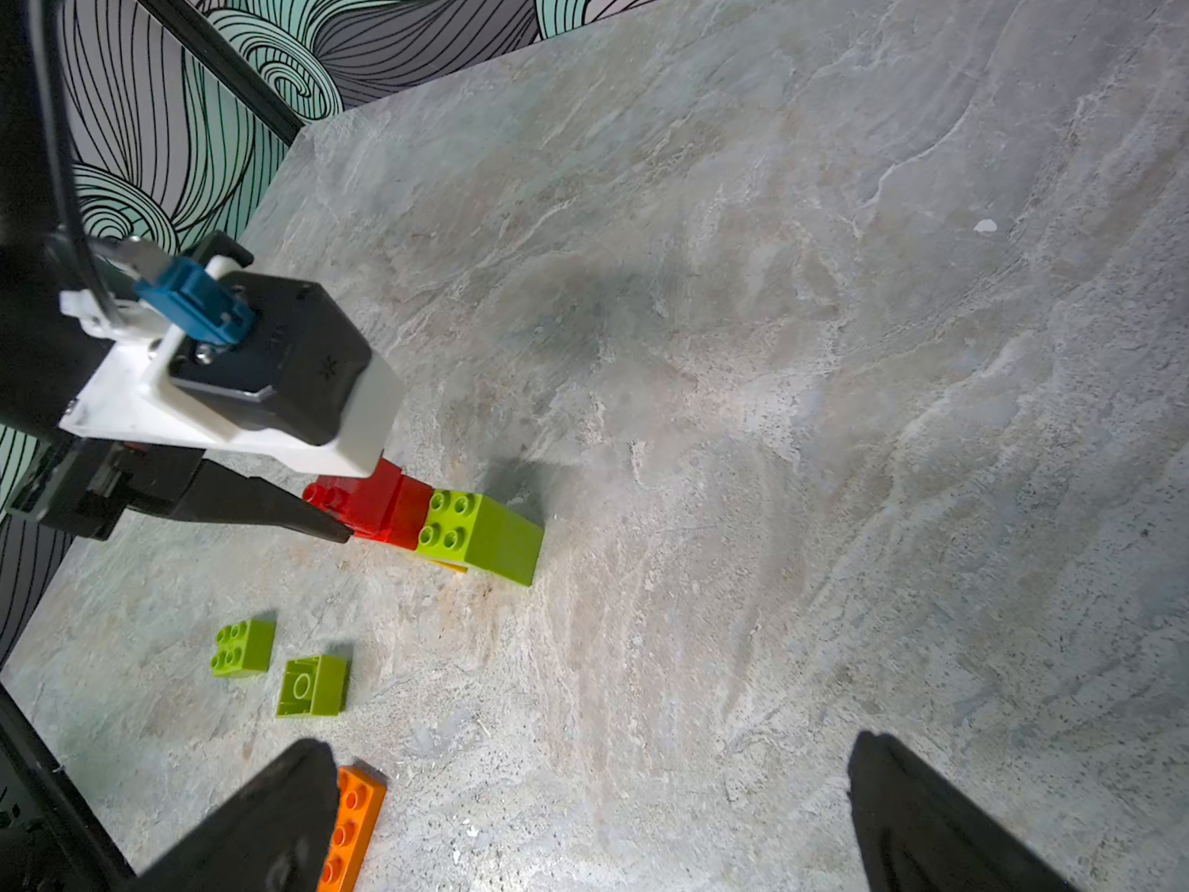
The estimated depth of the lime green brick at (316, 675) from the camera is 312 millimetres.
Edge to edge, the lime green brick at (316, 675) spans 40 millimetres.
